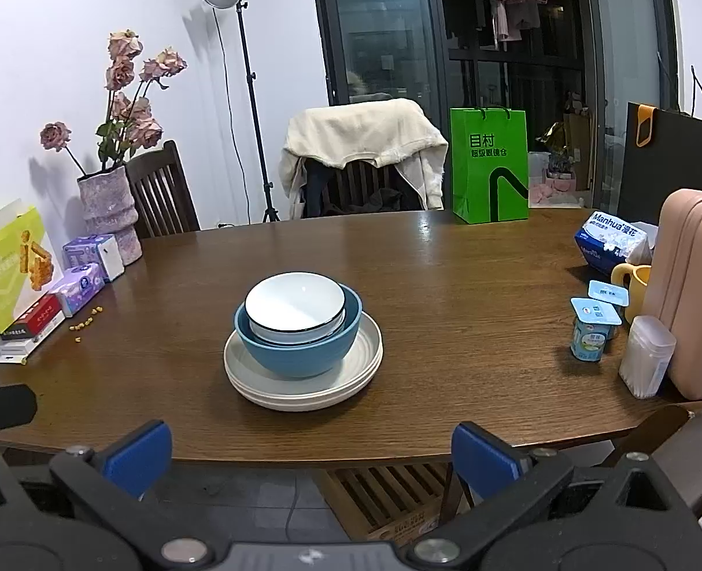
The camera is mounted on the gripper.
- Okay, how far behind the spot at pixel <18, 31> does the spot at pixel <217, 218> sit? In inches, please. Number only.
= 56.9
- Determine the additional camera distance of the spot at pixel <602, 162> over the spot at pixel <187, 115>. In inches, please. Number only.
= 29.0
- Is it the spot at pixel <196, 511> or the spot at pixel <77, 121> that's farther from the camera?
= spot at pixel <196, 511>
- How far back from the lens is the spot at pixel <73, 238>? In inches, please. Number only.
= 36.3
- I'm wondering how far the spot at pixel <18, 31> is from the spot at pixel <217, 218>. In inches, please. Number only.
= 58.0
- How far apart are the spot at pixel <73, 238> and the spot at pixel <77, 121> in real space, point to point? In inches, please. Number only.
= 12.8
